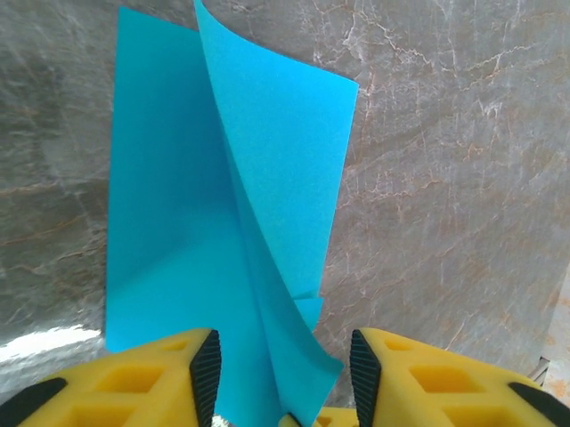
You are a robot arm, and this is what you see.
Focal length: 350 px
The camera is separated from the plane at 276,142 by 13.1 centimeters.
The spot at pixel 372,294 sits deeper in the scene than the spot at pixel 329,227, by 3.7 centimeters.
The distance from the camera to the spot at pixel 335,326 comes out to 18.4 centimeters.
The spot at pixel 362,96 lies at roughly 15.5 centimeters from the camera.
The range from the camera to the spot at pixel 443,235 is 23.4 centimeters.
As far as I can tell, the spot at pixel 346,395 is 20.9 centimeters from the camera.
